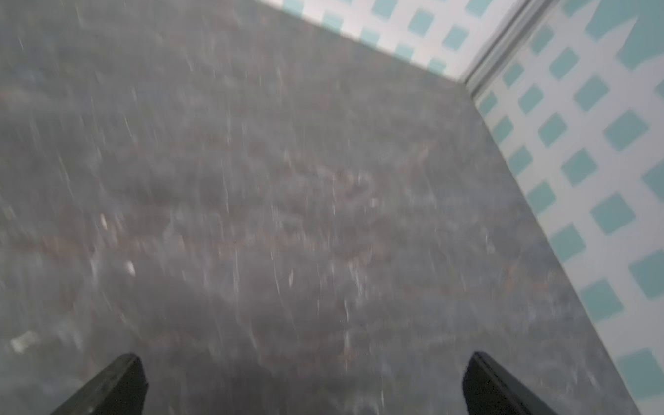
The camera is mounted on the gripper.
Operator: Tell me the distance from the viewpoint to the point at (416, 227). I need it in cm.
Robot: 30.3
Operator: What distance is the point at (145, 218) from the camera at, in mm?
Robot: 199
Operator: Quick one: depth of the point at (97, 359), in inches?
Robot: 5.8
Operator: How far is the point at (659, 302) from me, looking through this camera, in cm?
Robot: 32.7
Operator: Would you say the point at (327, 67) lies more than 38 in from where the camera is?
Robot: no
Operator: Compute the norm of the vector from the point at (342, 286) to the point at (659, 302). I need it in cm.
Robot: 30.2
